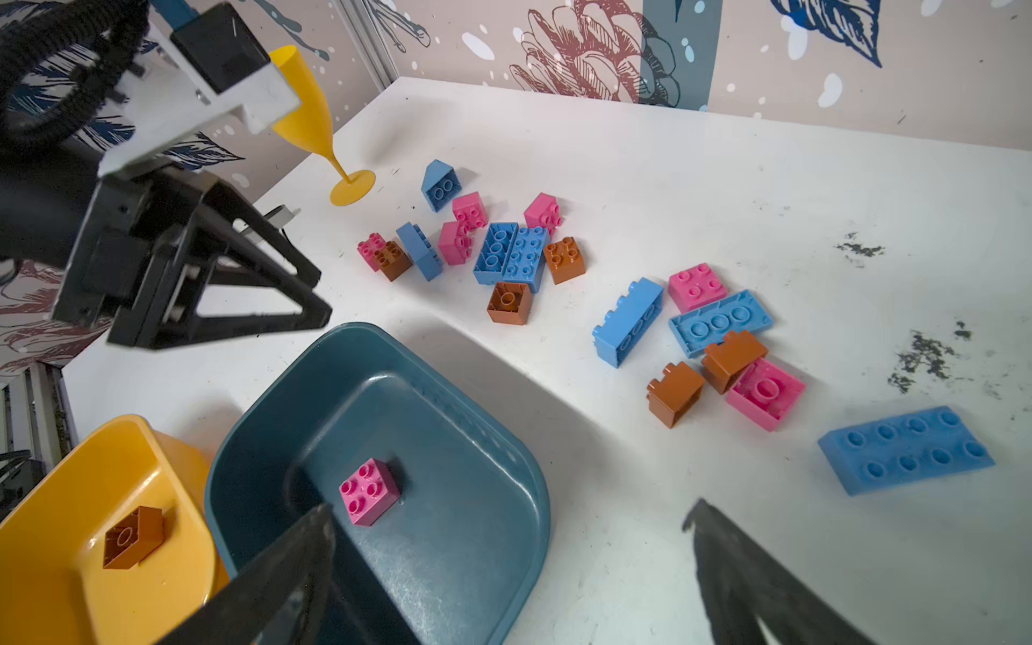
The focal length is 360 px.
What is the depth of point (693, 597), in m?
0.209
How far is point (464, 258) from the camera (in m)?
0.402
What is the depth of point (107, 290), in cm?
15.6
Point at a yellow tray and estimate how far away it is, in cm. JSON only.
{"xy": [87, 495], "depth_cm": 33.0}
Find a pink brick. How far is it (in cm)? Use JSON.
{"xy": [371, 493], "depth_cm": 26.8}
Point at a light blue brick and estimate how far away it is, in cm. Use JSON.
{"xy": [700, 328], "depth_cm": 28.1}
